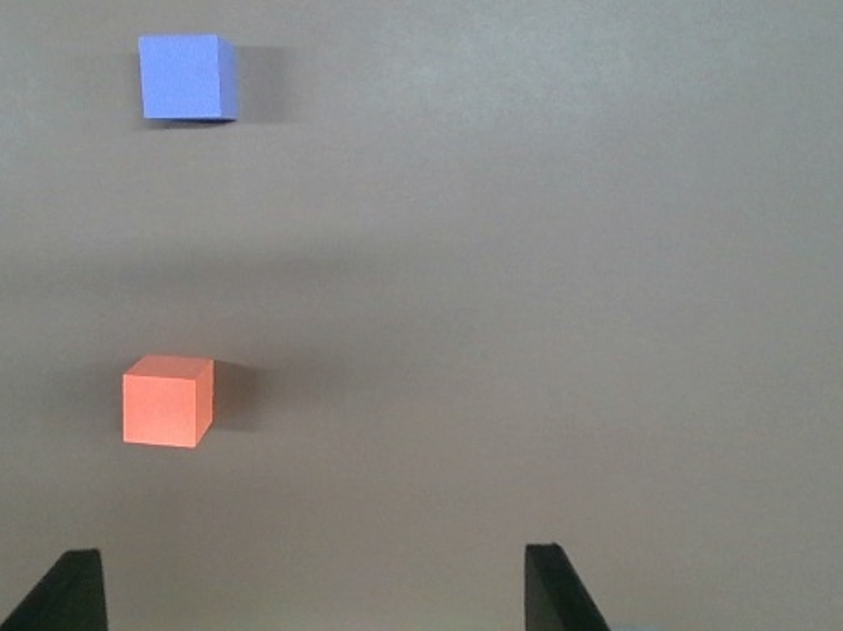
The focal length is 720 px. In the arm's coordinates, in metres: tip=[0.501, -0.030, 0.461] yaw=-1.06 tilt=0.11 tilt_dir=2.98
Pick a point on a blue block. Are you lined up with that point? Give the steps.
Blue block: at (187, 69)
Where the gripper would land: (381, 258)
Error right in the image ≈ -0.141 m
Error up in the image ≈ 0.153 m
Image right, in the arm's axes = (cos(yaw), sin(yaw)) = (cos(-1.06), sin(-1.06)) = (0.489, -0.872)
Image up, in the arm's axes = (-sin(yaw), cos(yaw)) = (0.872, 0.489)
Move = error right × image right + error up × image up = -0.141 × (0.489, -0.872) + 0.153 × (0.872, 0.489) = (0.064, 0.198) m
Target = tip + move = (0.501, -0.030) + (0.064, 0.198) = (0.565, 0.168) m
Distance to move = √(0.064² + 0.198²) = 0.208 m
Lined up (within 0.02 m)? 0.208 ≥ 0.02, so no
